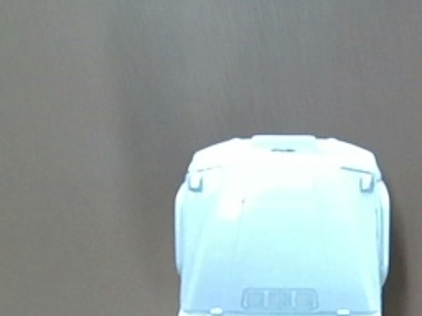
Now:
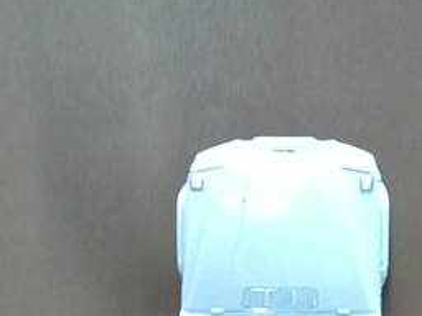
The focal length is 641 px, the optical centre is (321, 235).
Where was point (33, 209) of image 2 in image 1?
[165, 79]
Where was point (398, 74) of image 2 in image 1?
out of view
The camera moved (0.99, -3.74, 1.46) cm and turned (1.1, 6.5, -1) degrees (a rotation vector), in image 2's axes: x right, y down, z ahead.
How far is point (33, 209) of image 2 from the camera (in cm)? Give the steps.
Match in image 1: (165, 79)
Lens distortion: small
Without the rotation = (165, 79) rotated by (-1.1, -6.5, 1) degrees = (89, 83)
Shift in y = 83 - 209 = -126 px
Pixels from centre = 83 - 235 = -152 px
Depth = (focal length · move down - pixels from centre · move ahead) / shift = (641 · (-3.74) - (-152) · 1.46) / (-126) = (-2397.34 - (-221.92)) / (-126) = -2175.42 / (-126) = 17.3 cm
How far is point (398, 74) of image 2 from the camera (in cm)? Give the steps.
Match in image 1: out of view, so can't triangulate
Estimated depth ≈ 17.9 cm
